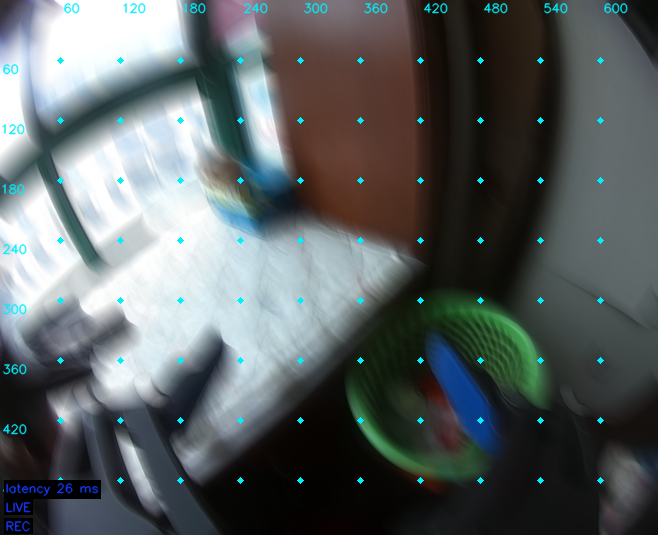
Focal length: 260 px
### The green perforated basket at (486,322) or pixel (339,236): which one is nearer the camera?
Looking at the green perforated basket at (486,322) and pixel (339,236), what sits nearer the lens is the green perforated basket at (486,322).

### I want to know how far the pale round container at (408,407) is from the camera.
The depth of the pale round container at (408,407) is 0.394m.

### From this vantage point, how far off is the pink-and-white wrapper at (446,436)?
In this image, the depth of the pink-and-white wrapper at (446,436) is roughly 0.345m.

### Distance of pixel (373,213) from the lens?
In this image, the depth of pixel (373,213) is roughly 0.420m.

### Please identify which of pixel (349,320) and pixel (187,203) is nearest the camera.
Weighing pixel (349,320) against pixel (187,203) for camera distance, the nearer is pixel (349,320).

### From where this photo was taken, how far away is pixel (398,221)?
The estimated depth of pixel (398,221) from the camera is 0.392m.

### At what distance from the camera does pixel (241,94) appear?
Pixel (241,94) sits 0.723m from the camera.

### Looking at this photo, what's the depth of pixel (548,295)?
Pixel (548,295) is at a depth of 0.441m.

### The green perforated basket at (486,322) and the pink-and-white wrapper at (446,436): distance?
The green perforated basket at (486,322) and the pink-and-white wrapper at (446,436) sit about 0.214m from each other.

